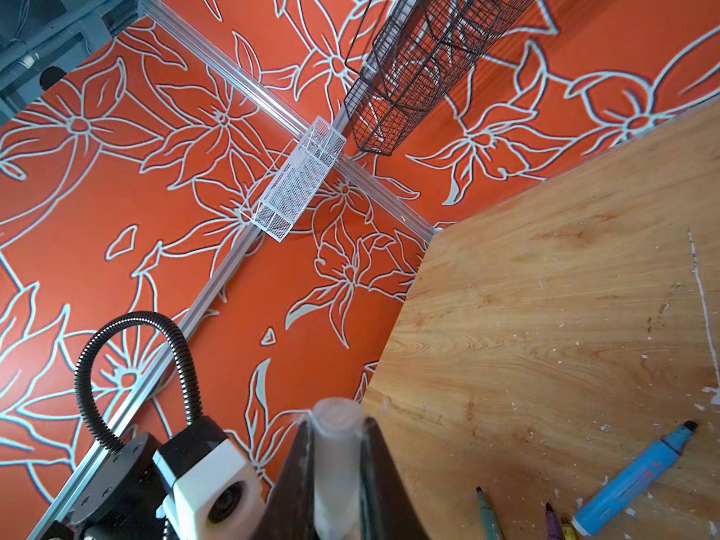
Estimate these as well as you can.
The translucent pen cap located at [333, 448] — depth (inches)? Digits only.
3.1
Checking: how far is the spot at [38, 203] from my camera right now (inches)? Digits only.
21.9
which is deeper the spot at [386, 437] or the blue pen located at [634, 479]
spot at [386, 437]
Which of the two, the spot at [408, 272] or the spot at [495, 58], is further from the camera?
spot at [408, 272]
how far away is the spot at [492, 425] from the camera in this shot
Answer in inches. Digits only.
16.1
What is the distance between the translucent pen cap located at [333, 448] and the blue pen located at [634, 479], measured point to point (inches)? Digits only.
12.5
